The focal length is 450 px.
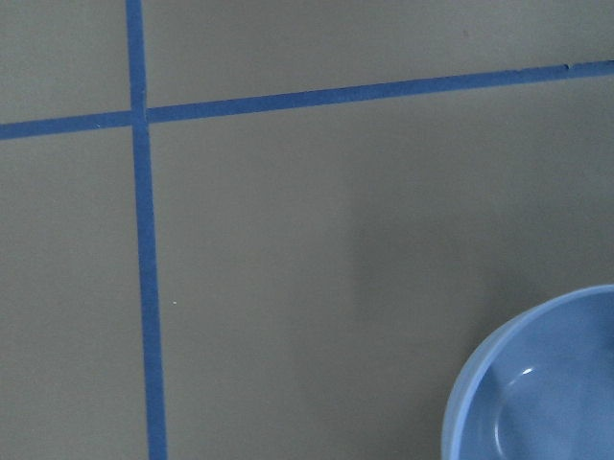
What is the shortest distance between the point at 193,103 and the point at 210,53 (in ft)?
0.111

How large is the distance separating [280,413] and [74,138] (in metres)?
0.198

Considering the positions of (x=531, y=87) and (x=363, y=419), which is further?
(x=531, y=87)

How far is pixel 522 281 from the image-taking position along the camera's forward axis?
254 mm

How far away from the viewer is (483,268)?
255 mm

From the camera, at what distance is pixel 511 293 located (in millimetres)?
253

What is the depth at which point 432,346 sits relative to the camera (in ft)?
0.813

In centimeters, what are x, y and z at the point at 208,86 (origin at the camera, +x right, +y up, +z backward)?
(-6.0, 8.8, -26.9)

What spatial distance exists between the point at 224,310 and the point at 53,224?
11.0 cm

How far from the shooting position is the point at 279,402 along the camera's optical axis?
0.242m

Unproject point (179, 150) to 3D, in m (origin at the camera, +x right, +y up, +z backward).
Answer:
(-0.075, 0.048, -0.263)

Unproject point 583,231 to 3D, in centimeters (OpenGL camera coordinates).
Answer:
(16.0, 0.1, -25.8)

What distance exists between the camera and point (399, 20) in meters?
0.278

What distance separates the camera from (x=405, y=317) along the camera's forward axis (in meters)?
0.250

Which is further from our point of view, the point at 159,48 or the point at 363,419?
the point at 159,48

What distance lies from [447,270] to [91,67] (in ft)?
0.800

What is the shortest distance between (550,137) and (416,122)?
0.264ft

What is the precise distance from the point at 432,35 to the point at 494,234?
0.128 metres

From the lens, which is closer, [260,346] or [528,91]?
[260,346]

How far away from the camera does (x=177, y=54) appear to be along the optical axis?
0.893ft

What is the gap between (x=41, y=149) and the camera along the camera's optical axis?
26.2 cm
